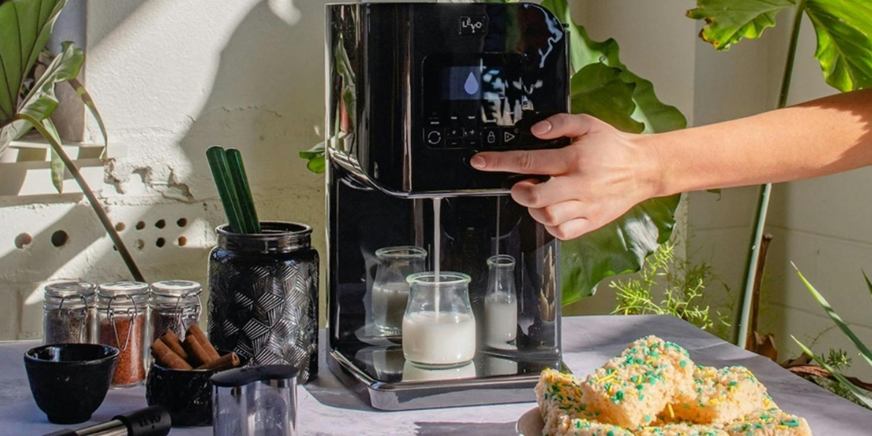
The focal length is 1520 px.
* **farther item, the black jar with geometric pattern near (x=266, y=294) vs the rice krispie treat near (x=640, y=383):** black jar with geometric pattern
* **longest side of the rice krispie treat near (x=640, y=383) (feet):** 0.3
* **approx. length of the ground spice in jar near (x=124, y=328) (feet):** 0.3
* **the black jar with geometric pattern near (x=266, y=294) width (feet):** 0.3
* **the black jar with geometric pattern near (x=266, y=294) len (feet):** 0.5
